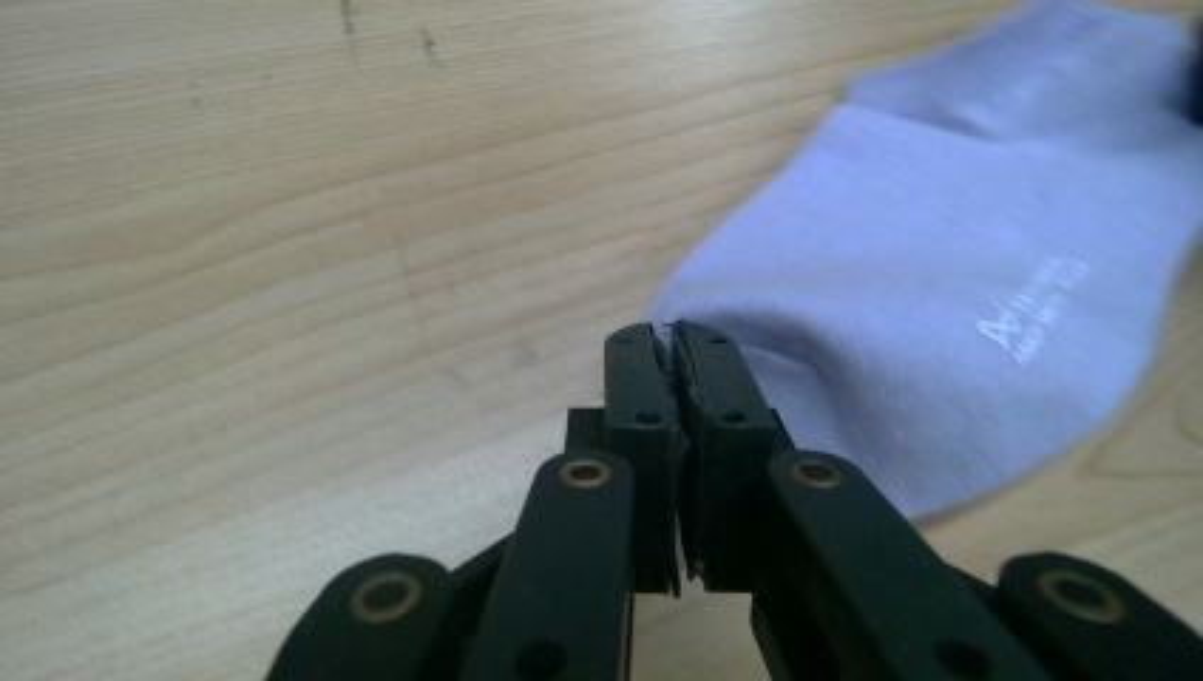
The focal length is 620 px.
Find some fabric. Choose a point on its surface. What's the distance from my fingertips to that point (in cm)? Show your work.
Where the fingertips would meet: pixel (654, 381), depth ≈ 11.4 cm
Fabric: pixel (1019, 219), depth ≈ 14.4 cm
Forward = object depth - fingertip depth = 14.4 - 11.4 = 3.0 cm
Right of the fingertips ≈ 8.9 cm
Down from the fingertips ≈ -3.6 cm
Straight-line distance = √(forward² + right² + down²) = √(3.0² + 8.9² + (-3.6)²) = 10.1 cm
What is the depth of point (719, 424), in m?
0.076
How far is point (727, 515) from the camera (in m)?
0.078
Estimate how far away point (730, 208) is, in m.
0.163
